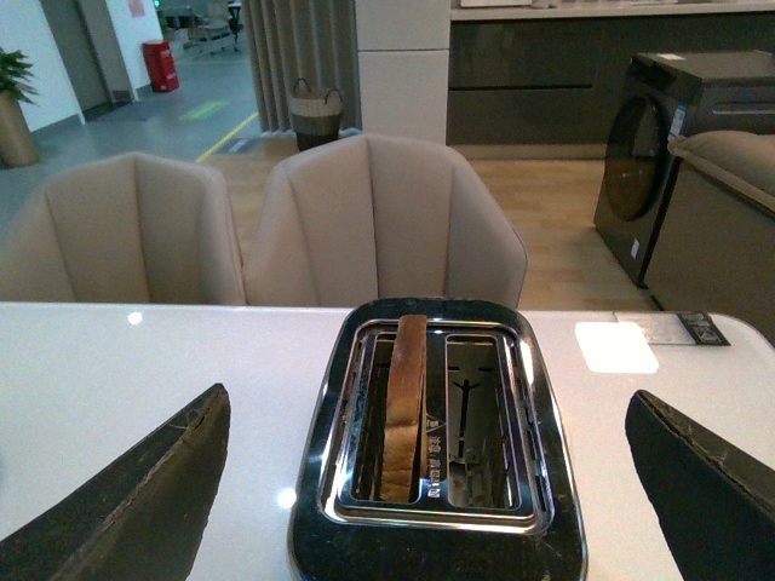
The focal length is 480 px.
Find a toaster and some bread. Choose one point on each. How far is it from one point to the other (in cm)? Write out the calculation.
Toaster: at (345, 519), depth: about 24.6 cm
Bread: at (407, 362), depth: about 29.5 cm
Offset in the image plane: about 8.1 cm
Depth offset = 29.5 - 24.6 = 4.9 cm
Straight-line distance = sqrt(offset in the image plane^2 + depth offset^2) = sqrt(8.1^2 + 4.9^2) = 9.5 cm
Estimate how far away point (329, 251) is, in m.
0.89
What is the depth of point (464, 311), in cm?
39.1
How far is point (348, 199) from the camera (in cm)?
88.5
